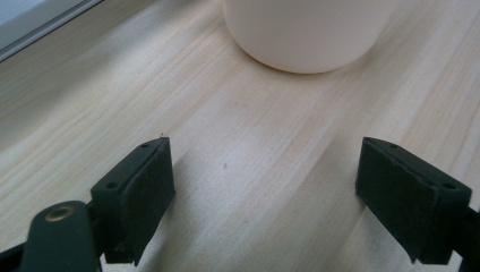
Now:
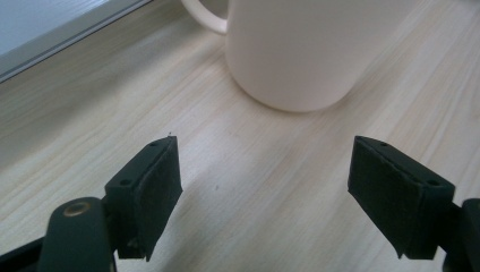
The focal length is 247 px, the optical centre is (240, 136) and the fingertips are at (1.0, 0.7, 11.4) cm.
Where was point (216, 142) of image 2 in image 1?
[222, 115]
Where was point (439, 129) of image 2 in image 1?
out of view
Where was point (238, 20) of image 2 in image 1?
out of view
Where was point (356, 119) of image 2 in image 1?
[385, 78]
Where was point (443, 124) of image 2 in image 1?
out of view
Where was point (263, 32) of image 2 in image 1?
out of view
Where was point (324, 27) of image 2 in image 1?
out of view
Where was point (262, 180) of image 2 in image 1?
[278, 154]
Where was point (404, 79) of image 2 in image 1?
[439, 29]
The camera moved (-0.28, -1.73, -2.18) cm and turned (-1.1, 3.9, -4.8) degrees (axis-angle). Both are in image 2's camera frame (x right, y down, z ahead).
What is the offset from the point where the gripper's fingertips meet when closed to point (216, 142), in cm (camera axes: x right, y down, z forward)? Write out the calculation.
In image 1: (222, 115)
Lens distortion: small
Corrected for the turn = (222, 115) rotated by (1.1, -3.9, 4.8) degrees = (207, 108)
Shift in y = 108 − 142 = -34 px
Pixels from centre = 108 − 136 = -28 px
Depth = (focal length × move down − pixels from centre × move ahead) / shift = (247 × (-1.73) − (-28) × (-2.18)) / (-34) = (-427.31 − 61.04) / (-34) = -488.35 / (-34) = 14.4 cm
Right of the camera = (x − centre x) × depth / focal length = (216 − 240) × 14.4 / 247 = -1.4 cm
Down from the camera = (y − centre y) × depth / focal length = (142 − 136) × 14.4 / 247 = 0.3 cm
From the fingertips = (right, down, depth) − fingertips = (-1.4, 0.3, 14.4) − (1.0, 0.7, 11.4) = (-2.4, -0.4, 3.0) cm
Between the fingers? no
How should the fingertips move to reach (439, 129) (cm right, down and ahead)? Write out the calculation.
In image 1: out of view, so can't triangulate
Depth ≈ 16.4 cm
Right of the camera ≈ 13.4 cm
Down from the camera ≈ -0.4 cm
From the fingertips = (right, down, depth) − fingertips = (13.4, -0.4, 16.4) − (1.0, 0.7, 11.4) = (12.4, -1.1, 5.0) cm
Between the fingers? no
